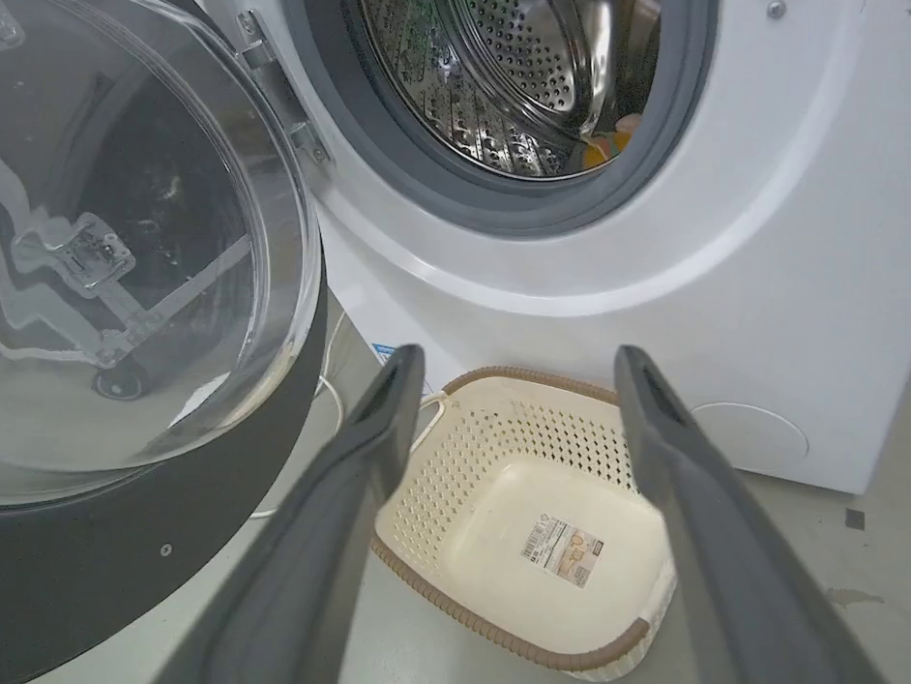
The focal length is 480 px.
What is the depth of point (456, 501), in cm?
58.5
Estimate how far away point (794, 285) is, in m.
0.329
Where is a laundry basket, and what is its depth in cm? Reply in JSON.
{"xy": [511, 442], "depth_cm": 61.4}
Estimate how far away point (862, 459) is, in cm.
41.7
